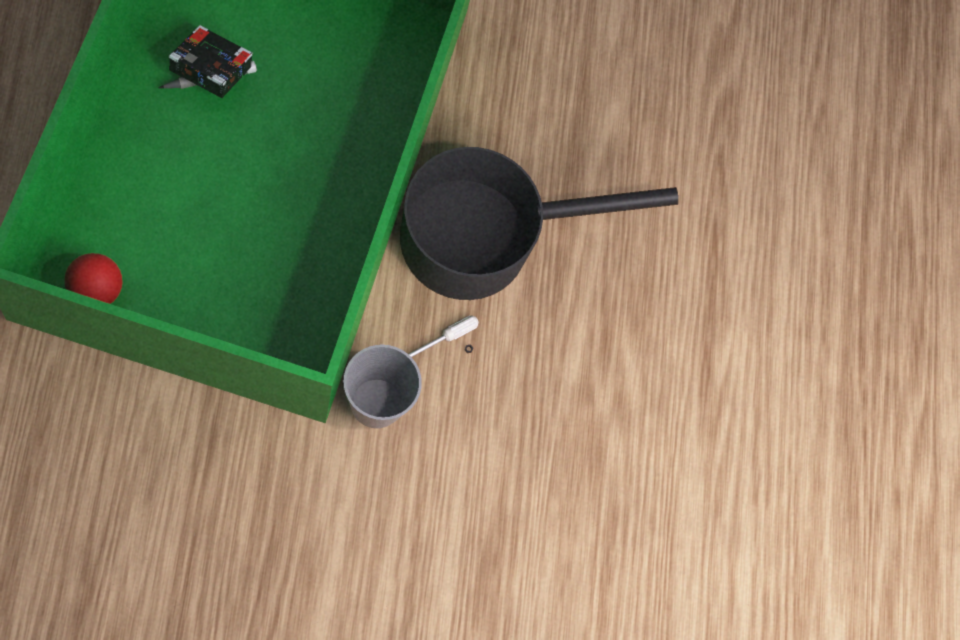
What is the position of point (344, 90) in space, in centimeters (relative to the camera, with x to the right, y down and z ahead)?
(-17.6, -29.8, 189.7)

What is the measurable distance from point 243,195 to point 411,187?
0.726ft

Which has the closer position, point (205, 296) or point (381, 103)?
point (205, 296)

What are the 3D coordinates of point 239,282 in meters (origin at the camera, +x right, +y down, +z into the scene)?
(-0.296, -0.046, 1.796)

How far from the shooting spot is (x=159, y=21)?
1890 mm

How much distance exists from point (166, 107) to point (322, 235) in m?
0.260

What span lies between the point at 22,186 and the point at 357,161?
433 millimetres

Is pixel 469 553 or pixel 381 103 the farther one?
pixel 381 103

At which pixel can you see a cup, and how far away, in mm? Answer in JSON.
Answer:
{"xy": [381, 385], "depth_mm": 1780}

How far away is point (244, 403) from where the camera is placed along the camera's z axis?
1.753m

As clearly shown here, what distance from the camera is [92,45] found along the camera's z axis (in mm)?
1687

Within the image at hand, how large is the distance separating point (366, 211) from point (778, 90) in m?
0.596

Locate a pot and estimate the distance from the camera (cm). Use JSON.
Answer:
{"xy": [487, 220], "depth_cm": 186.7}

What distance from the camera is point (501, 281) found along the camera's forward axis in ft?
5.883

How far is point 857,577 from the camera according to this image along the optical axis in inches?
70.63

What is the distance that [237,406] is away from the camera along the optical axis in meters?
1.751

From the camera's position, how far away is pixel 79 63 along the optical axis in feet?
5.496

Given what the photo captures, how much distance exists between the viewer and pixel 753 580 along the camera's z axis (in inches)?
69.85

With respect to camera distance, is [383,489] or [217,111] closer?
[383,489]
